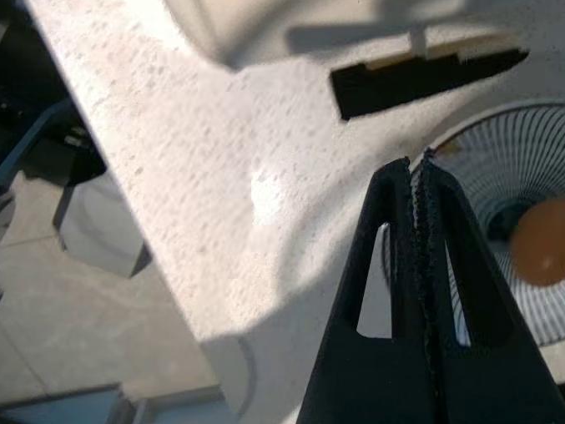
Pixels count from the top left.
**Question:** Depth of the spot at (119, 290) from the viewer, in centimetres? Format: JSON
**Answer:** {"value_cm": 145.4}

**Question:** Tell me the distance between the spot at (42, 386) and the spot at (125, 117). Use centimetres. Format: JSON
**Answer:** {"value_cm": 150.6}

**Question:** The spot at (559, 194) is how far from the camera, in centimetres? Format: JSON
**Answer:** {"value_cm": 31.6}

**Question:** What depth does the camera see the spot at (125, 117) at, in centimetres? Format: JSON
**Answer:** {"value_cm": 31.5}

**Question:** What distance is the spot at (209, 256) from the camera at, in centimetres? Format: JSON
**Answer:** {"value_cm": 37.1}

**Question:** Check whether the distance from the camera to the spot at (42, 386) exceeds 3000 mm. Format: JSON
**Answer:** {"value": false}

